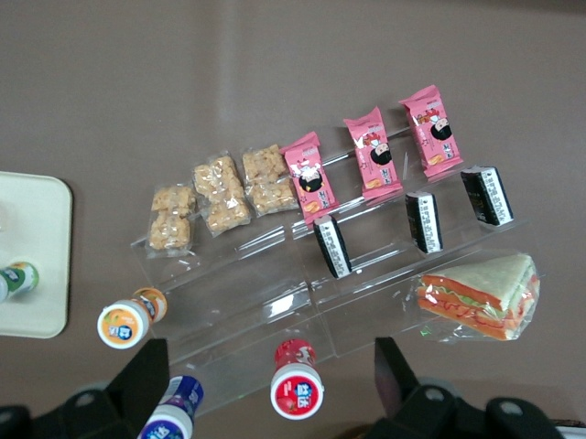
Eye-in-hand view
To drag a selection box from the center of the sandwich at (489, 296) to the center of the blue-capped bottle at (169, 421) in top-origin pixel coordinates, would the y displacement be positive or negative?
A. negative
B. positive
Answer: B
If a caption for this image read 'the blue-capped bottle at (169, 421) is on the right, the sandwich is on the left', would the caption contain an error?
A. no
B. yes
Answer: B
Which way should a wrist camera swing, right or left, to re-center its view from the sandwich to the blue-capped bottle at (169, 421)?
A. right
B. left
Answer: B
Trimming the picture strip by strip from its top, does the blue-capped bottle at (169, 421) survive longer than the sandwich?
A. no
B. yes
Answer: B
